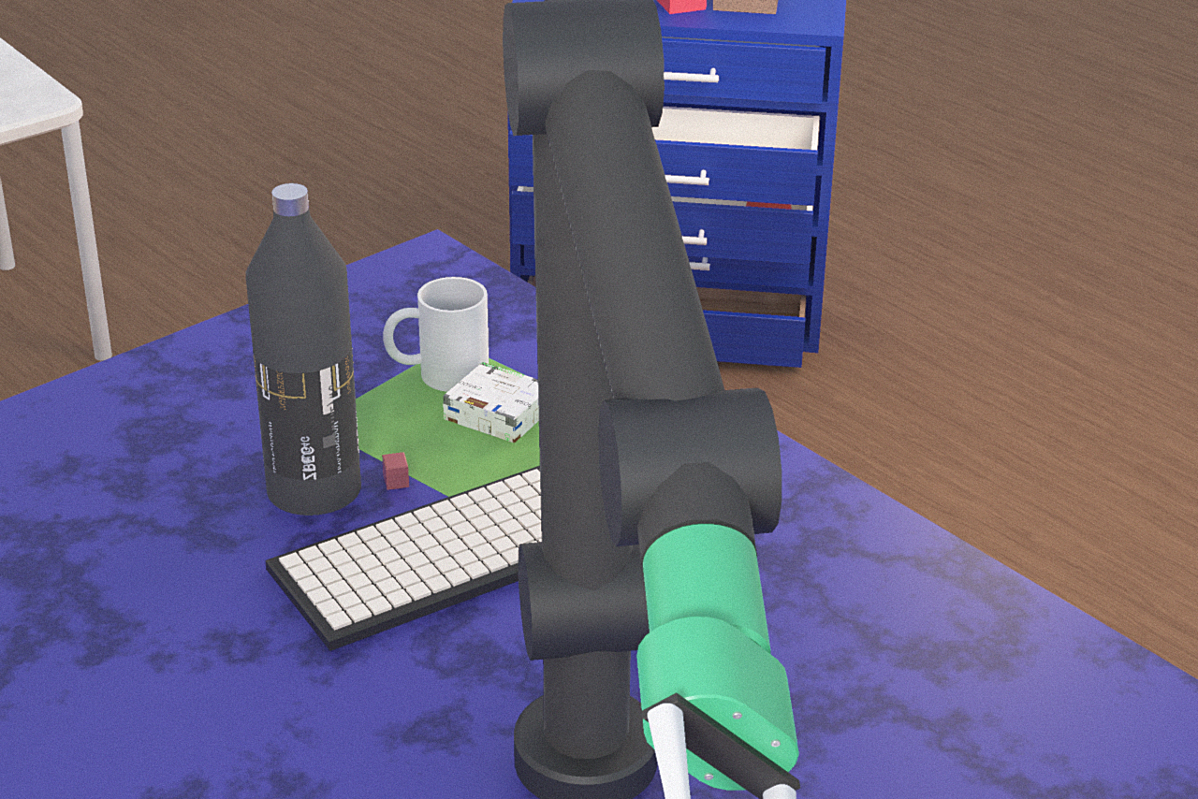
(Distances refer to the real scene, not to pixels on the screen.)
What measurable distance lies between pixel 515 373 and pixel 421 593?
1.119ft

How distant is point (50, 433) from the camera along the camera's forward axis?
199.5 cm

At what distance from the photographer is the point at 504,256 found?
372.7 cm

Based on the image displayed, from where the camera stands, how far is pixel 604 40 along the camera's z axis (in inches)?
50.98

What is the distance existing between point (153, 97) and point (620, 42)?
10.348ft

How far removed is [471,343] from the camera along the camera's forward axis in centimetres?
203.8

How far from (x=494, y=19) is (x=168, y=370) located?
269.0cm

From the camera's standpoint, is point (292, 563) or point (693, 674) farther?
point (292, 563)

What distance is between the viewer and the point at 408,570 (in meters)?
1.795

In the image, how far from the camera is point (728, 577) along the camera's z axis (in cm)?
111.2

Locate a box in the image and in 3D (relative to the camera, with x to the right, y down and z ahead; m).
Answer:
[494,402], at (-0.101, 0.003, 1.995)

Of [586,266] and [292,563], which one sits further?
[292,563]

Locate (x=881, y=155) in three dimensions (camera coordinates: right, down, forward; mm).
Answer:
(561, -485, 4084)

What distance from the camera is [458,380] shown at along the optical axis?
205.6cm

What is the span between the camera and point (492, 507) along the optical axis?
1.871m

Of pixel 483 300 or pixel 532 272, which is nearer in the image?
pixel 483 300

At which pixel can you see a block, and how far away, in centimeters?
[395,471], 191.0 centimeters

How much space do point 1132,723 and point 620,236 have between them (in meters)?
0.694

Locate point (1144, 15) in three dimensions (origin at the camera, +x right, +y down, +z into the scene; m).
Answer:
(1.247, -0.879, 4.697)
